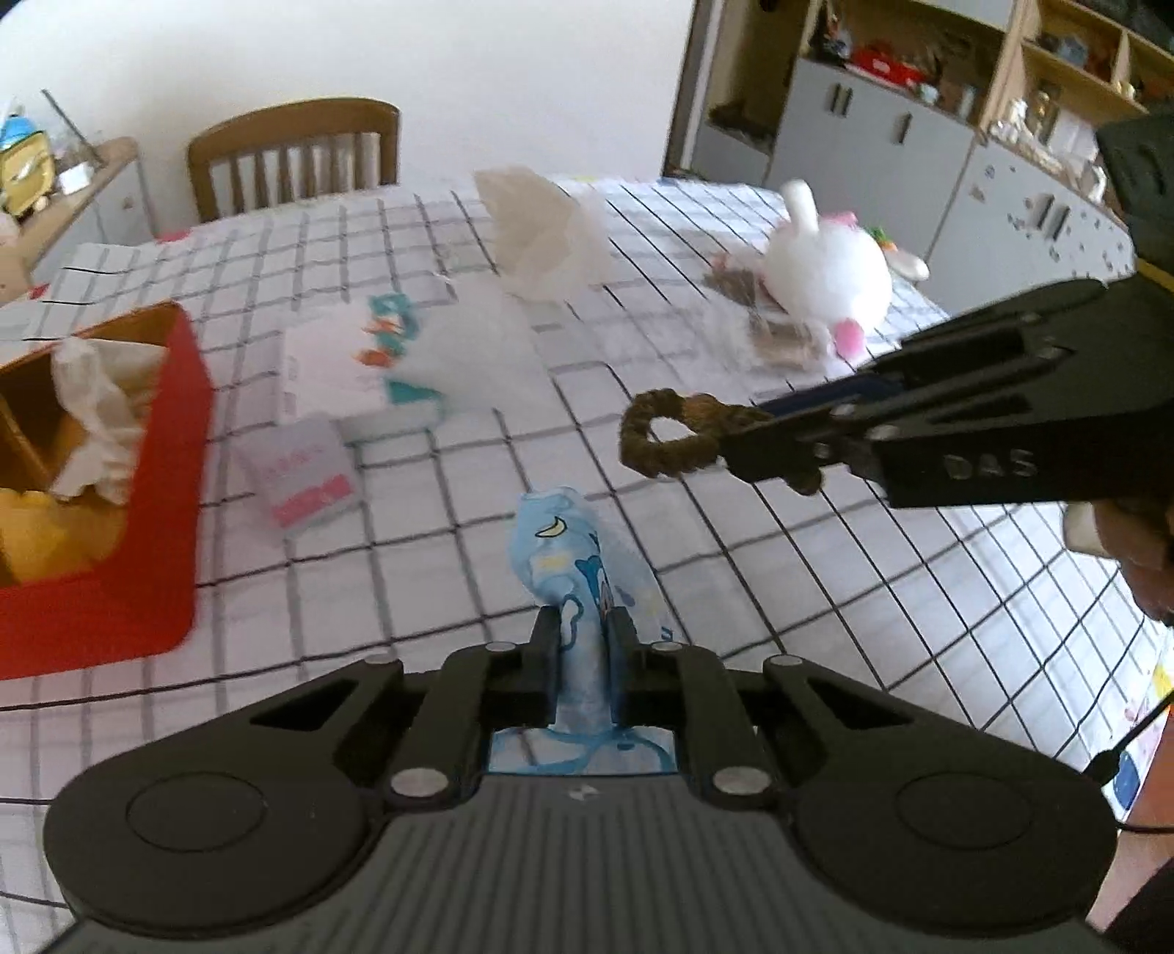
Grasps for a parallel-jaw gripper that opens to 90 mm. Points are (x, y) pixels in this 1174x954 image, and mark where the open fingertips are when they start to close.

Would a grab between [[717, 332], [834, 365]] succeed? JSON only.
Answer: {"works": true}

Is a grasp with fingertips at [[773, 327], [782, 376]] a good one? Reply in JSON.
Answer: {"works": true}

